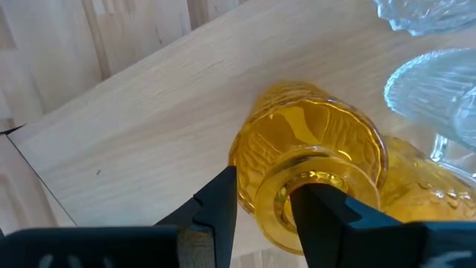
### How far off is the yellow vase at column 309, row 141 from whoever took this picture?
10.3 centimetres.

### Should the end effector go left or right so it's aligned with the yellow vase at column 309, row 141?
Right.

